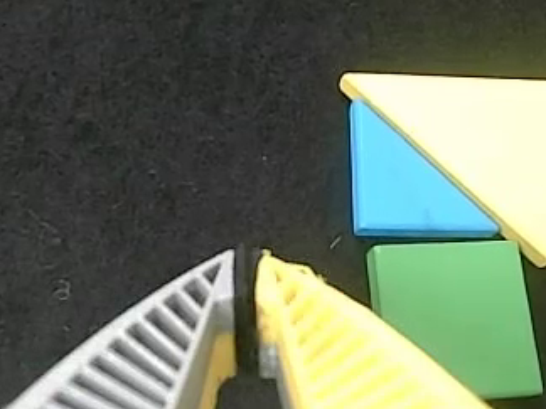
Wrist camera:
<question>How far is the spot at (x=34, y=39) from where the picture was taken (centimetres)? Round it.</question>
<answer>20 centimetres</answer>
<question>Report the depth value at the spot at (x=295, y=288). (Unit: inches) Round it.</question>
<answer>5 inches</answer>
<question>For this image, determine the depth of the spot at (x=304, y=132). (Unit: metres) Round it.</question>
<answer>0.20 metres</answer>
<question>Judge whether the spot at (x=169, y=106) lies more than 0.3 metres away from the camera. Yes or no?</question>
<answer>no</answer>
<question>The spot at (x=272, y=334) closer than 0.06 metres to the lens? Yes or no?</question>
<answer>no</answer>
